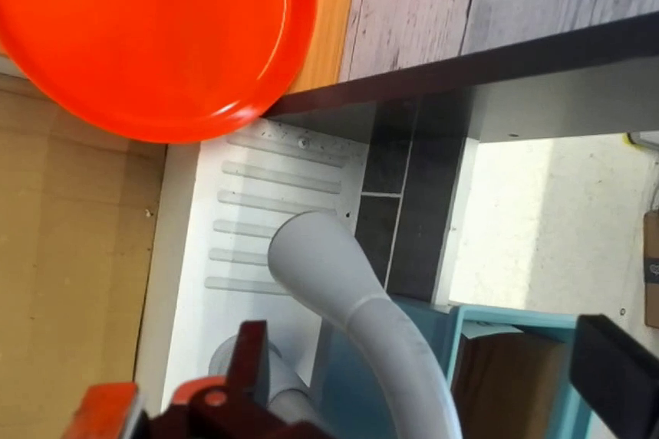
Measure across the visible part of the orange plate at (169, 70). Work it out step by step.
Actual span ~ 14.8 cm
Opposite edges: (23, 71), (298, 71)
Span in pixels = 298 - 23 = 275 px
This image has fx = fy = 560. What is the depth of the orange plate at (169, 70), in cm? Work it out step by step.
Depth = focal length * actual span / span in pixels = 560 * 14.8 / 275 = 30.1 cm
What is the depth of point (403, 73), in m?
0.236
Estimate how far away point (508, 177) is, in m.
1.328
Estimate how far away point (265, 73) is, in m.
0.338
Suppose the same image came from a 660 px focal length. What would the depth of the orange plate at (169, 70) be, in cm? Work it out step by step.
Depth = focal length * actual span / span in pixels = 660 * 14.8 / 275 = 35.5 cm
